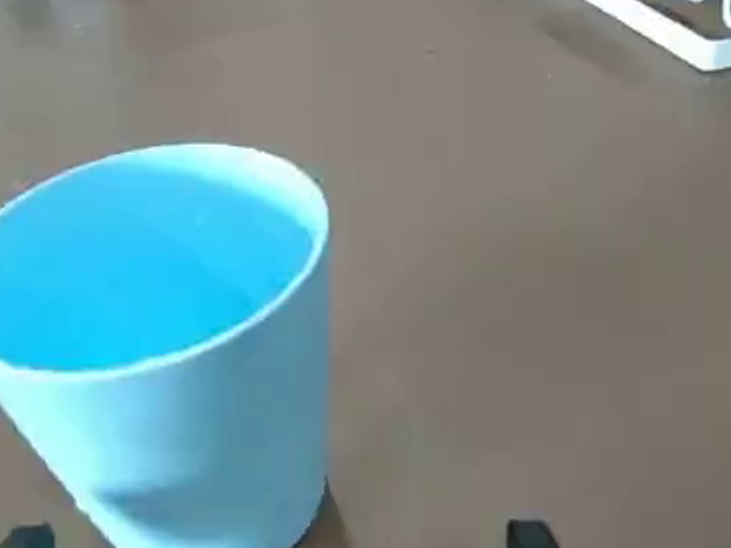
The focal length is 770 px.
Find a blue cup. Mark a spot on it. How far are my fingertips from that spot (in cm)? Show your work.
Where the fingertips would meet: pixel (288, 530), depth ≈ 15.6 cm
Blue cup: pixel (137, 307), depth ≈ 19.0 cm
Ahead = object depth - fingertip depth = 19.0 - 15.6 = 3.4 cm
Right of the fingertips ≈ -3.9 cm
Down from the fingertips ≈ -4.3 cm
Total distance = sqrt(ahead^2 + right^2 + down^2) = sqrt(3.4^2 + (-3.9)^2 + (-4.3)^2) = 6.7 cm
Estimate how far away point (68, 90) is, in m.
0.439
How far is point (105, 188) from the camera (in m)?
0.176
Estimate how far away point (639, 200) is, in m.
0.287
